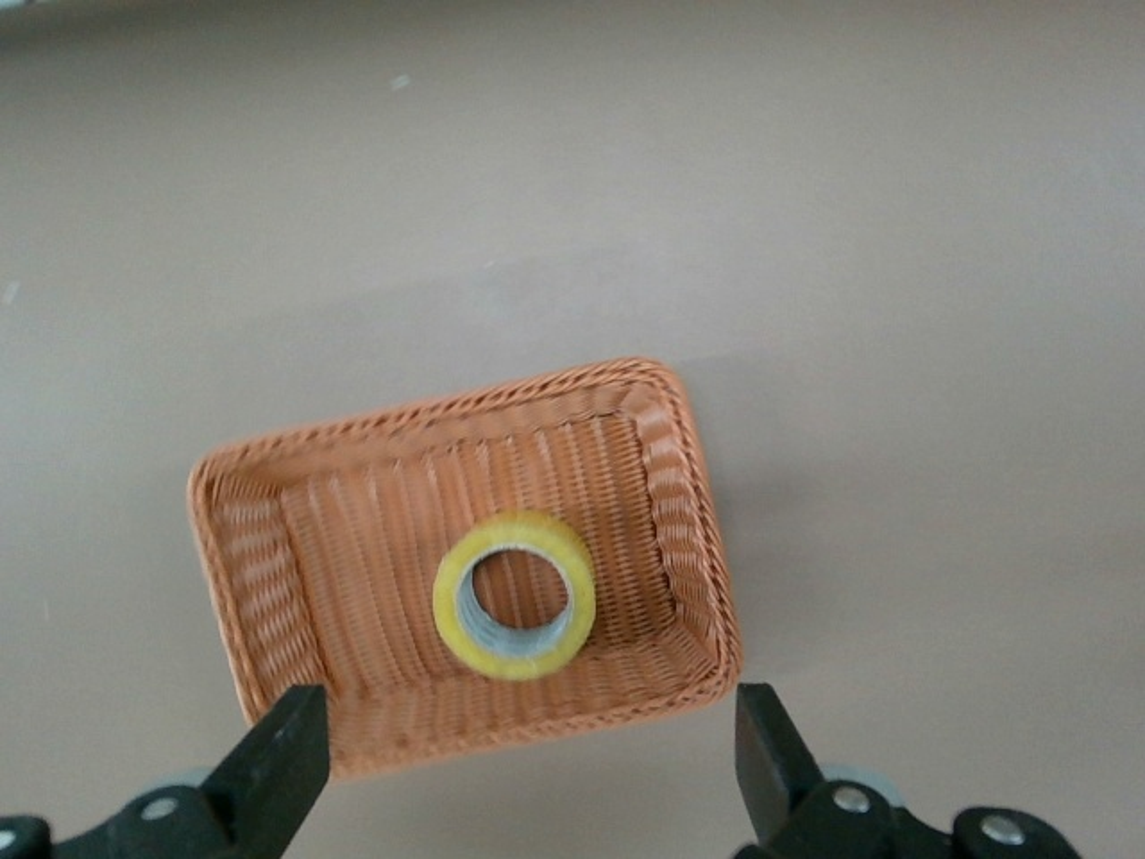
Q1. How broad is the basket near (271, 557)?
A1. ~23.9 centimetres.

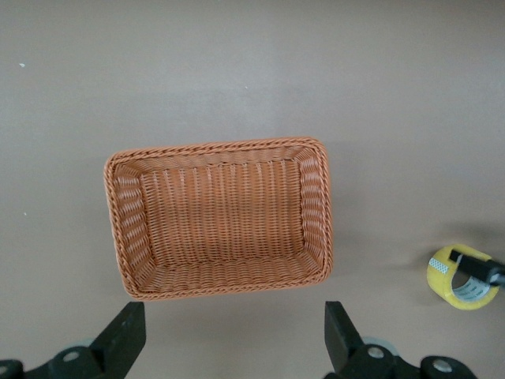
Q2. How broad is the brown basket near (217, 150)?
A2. ~23.8 centimetres.

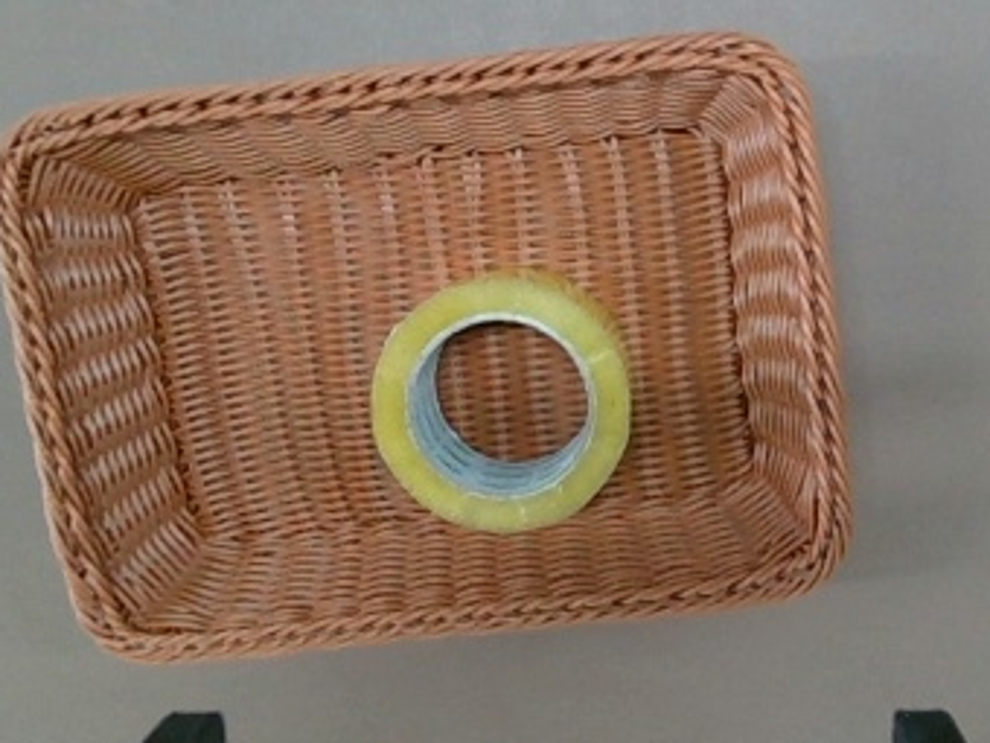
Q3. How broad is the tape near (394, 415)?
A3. ~11.0 centimetres.

